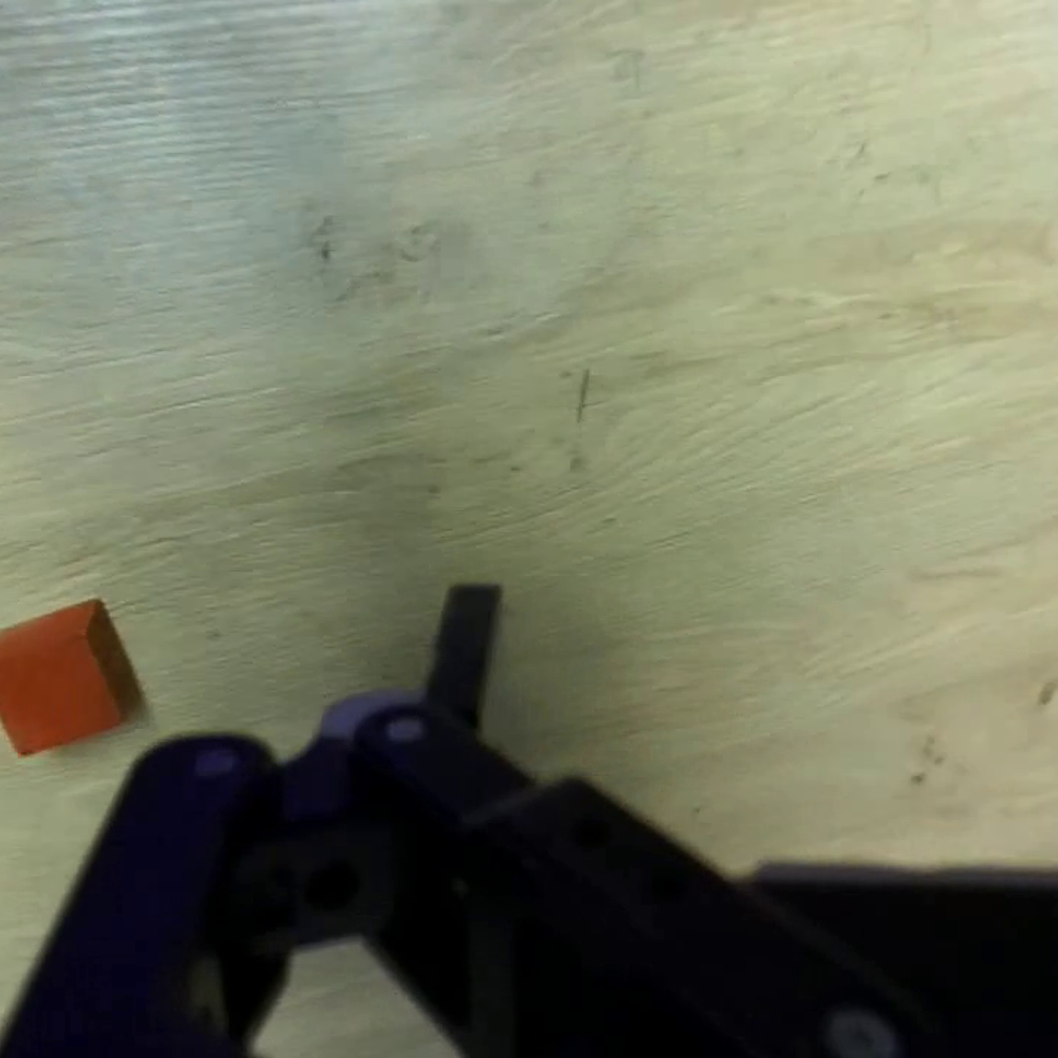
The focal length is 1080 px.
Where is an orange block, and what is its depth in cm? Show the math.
Location: (52, 670)
Edges: (36, 619), (79, 738)
Span in pixels = sqrt((79 - 36)**2 + (738 - 619)**2) = 127 px
Actual span ~ 4.8 cm
Distance from the camera = focal length * actual span / span in pixels = 1080 * 4.8 / 127 = 40.8 cm
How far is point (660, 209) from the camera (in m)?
0.445
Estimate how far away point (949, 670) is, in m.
0.542
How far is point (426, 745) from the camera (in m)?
0.112
